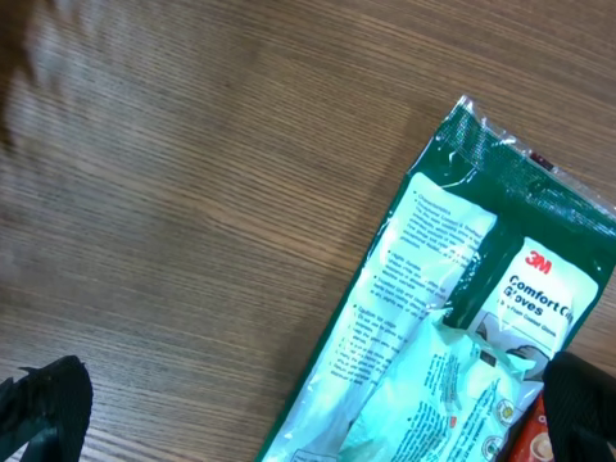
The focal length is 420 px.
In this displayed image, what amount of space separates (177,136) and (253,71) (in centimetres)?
5.3

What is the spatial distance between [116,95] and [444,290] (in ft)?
0.660

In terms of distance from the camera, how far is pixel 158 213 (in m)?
0.223

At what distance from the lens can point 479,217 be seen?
0.222 m

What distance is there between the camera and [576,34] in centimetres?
23.8

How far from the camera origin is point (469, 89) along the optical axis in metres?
0.234

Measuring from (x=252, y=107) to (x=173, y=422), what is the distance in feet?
0.577

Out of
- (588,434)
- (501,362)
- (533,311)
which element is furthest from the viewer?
(533,311)

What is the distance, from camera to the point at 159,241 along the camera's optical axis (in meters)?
0.224

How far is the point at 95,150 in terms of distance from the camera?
21.9cm

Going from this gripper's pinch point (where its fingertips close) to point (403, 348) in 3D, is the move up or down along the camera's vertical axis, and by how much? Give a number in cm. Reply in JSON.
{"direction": "down", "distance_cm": 2.7}

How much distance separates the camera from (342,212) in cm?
23.0

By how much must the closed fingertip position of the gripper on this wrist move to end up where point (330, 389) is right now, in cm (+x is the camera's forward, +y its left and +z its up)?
(12.0, -0.8, -4.8)

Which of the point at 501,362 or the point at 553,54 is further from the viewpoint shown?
the point at 553,54

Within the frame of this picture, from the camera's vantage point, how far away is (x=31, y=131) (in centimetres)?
21.6

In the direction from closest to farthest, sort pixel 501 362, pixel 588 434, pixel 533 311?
pixel 588 434 < pixel 501 362 < pixel 533 311

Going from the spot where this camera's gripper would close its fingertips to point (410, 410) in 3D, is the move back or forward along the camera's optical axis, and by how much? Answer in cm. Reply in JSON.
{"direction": "forward", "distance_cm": 10.3}

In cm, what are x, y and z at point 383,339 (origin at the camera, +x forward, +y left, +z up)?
(21.8, -4.0, -5.7)

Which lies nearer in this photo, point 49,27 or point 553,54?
point 49,27

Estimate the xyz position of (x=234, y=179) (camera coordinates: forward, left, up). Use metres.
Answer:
(0.225, 0.039, 0.028)

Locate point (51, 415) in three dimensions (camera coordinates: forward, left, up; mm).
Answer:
(78, 47, -34)

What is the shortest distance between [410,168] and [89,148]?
0.171 meters

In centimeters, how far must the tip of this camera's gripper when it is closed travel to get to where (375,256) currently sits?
12.9

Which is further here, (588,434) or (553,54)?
(553,54)

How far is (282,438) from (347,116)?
0.174 metres

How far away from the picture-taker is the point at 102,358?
0.734 ft

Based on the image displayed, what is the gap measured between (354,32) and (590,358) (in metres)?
0.240
